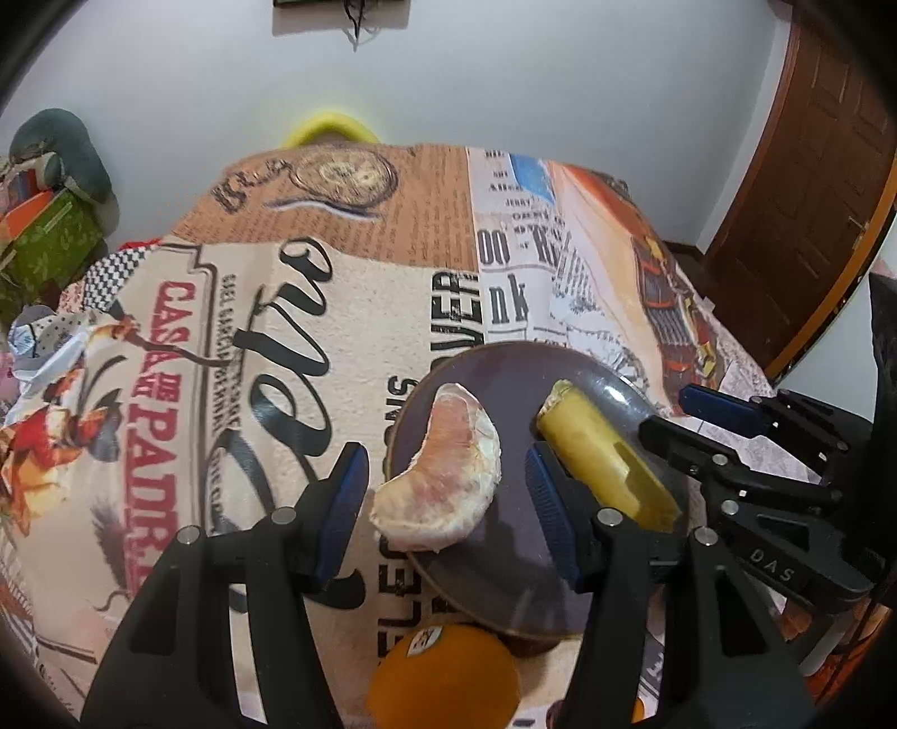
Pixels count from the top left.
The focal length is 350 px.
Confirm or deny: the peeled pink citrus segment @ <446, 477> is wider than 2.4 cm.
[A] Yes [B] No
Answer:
A
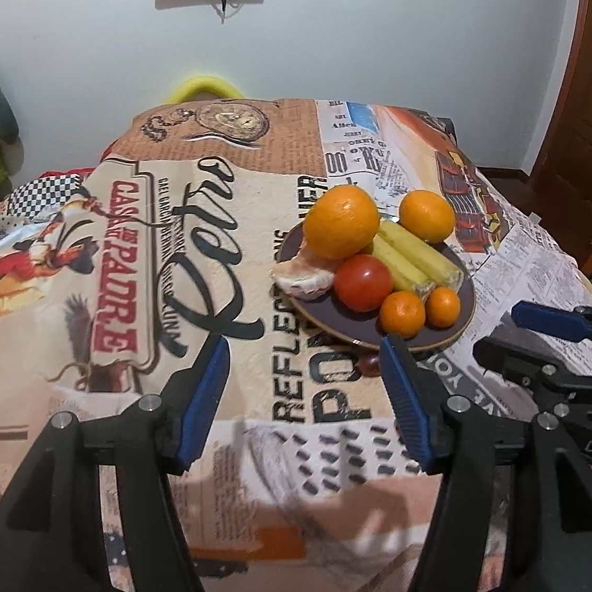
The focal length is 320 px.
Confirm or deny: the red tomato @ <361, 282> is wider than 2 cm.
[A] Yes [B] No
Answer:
A
